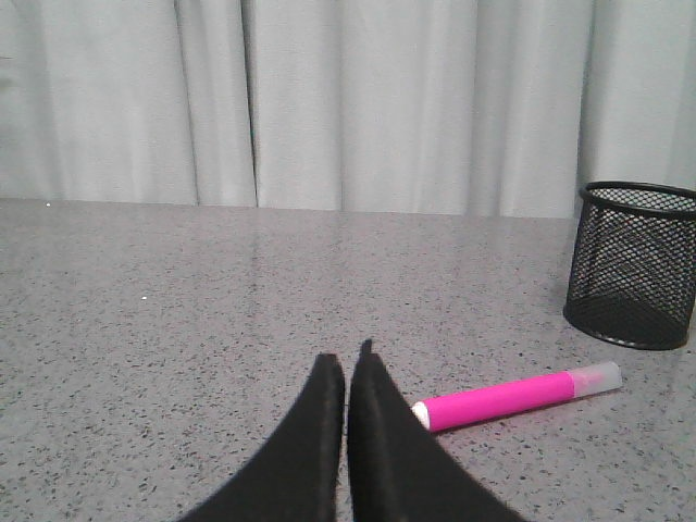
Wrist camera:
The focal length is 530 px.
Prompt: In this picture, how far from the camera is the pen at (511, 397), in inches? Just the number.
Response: 11.1

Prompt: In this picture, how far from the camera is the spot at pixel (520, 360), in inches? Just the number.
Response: 13.4

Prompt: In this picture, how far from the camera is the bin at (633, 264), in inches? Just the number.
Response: 13.6

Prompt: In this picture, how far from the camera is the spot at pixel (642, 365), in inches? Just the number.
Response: 13.3

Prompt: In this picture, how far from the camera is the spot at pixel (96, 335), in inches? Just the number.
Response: 13.8

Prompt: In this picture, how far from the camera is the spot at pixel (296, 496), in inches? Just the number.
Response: 2.5

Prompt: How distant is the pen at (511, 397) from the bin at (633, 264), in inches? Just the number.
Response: 5.2

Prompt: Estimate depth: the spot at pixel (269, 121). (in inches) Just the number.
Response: 24.0

